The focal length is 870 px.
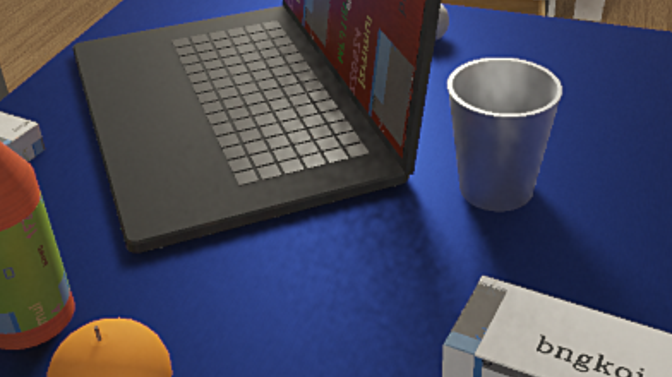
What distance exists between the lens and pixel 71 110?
2.704 feet

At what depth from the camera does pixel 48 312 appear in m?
0.59

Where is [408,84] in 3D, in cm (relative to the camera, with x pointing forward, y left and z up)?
(67.4, -5.7, 8.1)

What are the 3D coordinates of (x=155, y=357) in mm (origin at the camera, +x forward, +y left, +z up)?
(513, 102, -96)

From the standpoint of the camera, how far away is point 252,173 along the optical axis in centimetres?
71.2

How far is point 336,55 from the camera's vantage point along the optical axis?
817 millimetres

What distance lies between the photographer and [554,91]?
0.65 meters

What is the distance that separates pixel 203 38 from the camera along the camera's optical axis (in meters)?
0.90

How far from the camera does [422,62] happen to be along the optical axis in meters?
0.65

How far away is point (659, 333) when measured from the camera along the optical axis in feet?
1.57

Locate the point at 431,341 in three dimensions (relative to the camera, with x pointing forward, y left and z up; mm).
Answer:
(576, -63, -101)

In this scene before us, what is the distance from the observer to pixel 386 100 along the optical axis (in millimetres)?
720
